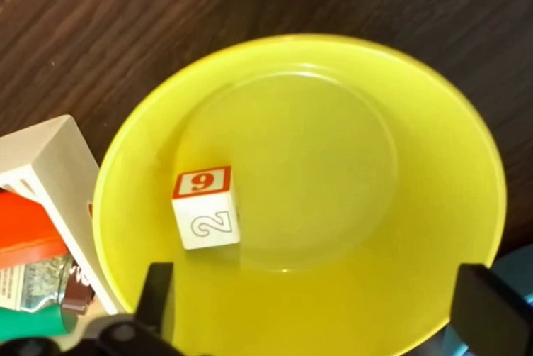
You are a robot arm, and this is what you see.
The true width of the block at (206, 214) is 31 millimetres.
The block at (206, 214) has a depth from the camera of 255 millimetres.
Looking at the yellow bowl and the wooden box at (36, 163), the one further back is the yellow bowl.
